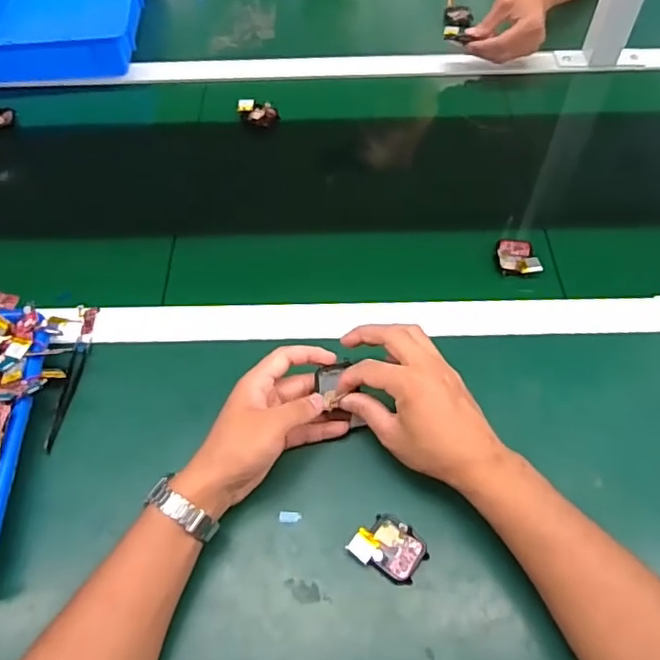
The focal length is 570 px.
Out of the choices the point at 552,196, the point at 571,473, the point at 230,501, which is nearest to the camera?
the point at 230,501

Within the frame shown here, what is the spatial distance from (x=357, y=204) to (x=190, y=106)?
613mm

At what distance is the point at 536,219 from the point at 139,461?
0.77 meters

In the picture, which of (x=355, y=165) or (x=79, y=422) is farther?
(x=355, y=165)

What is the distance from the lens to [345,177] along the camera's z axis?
1322 millimetres

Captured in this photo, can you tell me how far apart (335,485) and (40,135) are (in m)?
0.66

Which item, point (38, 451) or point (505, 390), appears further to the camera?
point (505, 390)

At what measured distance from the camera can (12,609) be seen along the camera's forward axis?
0.42m

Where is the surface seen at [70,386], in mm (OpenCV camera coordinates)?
(-237, 51, 521)

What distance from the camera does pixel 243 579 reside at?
430 mm

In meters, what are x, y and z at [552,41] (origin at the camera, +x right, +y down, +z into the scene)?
(0.328, -0.426, 0.841)

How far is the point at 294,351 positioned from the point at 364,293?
0.18 metres

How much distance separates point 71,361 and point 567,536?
1.448ft

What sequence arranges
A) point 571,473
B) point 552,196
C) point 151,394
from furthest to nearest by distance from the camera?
point 552,196
point 151,394
point 571,473

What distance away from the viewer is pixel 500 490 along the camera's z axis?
39.6 cm

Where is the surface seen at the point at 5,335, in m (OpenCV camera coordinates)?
(-0.297, 0.005, 0.522)

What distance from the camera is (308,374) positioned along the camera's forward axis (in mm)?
482

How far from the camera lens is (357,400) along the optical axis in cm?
45.7

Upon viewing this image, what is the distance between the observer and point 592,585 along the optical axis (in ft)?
1.20

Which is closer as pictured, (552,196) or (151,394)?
(151,394)

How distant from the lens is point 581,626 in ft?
1.20

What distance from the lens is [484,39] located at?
735mm
